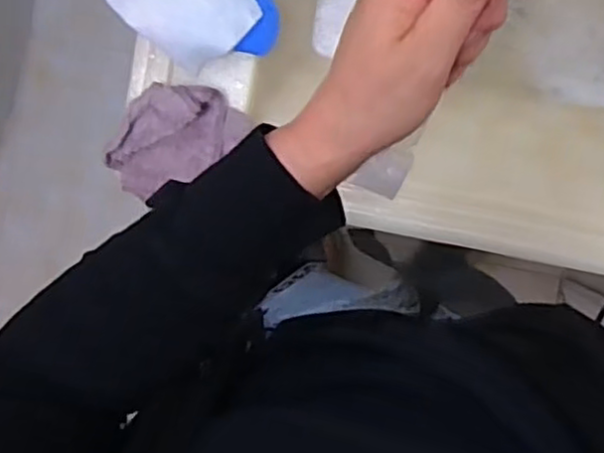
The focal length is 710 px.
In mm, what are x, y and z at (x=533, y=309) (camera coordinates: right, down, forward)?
(183, 66, 559)

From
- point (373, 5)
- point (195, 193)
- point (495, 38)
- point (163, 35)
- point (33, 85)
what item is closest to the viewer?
point (373, 5)

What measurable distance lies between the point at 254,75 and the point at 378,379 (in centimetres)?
36.8

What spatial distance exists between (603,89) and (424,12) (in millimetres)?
566

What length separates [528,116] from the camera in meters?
0.772

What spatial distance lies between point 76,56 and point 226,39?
1061mm

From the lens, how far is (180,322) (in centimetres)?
40.0

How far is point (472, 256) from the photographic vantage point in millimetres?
1430

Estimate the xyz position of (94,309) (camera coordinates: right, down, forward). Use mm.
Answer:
(-114, 46, 389)

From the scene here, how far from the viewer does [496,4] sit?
0.311 metres

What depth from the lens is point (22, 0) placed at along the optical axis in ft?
4.890

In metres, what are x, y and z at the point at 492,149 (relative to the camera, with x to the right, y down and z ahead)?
(0.203, -0.082, 0.753)

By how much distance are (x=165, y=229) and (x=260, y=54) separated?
36.2 centimetres

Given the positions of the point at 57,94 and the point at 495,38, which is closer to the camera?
the point at 495,38

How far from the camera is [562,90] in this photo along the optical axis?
808mm

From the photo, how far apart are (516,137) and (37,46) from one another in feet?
3.790

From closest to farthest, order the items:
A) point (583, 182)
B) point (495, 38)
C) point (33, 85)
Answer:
1. point (583, 182)
2. point (495, 38)
3. point (33, 85)

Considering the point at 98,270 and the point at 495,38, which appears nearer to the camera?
the point at 98,270

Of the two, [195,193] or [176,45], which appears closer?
[195,193]

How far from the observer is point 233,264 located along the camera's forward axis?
393 millimetres

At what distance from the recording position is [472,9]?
0.299 m

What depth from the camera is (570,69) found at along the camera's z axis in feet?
2.619

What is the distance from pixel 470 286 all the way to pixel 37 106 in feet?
3.480
